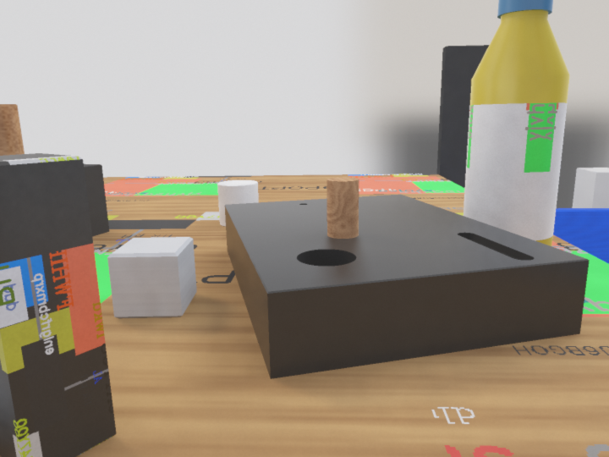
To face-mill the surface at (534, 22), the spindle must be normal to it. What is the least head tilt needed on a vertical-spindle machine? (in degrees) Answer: 65 degrees
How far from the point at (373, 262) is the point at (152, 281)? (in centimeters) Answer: 10.1 cm
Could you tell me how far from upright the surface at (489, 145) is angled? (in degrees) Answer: 0 degrees
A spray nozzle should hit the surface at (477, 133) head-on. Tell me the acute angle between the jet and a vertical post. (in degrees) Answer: 90 degrees
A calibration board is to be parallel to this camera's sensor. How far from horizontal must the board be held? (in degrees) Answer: 77 degrees
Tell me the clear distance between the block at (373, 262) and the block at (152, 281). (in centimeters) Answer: 2.3 cm
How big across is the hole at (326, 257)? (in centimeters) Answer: 2.5 cm
